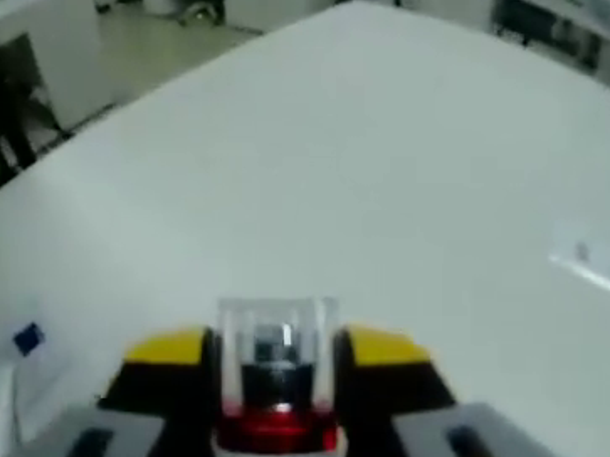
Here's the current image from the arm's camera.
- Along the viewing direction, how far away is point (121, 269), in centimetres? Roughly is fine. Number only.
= 22
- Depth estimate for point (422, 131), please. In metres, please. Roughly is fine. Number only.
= 0.34
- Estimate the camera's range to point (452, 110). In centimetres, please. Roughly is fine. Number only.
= 38
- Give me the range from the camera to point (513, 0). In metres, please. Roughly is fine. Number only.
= 1.87
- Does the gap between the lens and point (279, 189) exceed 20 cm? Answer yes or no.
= Yes.
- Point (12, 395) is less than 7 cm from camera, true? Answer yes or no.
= No.
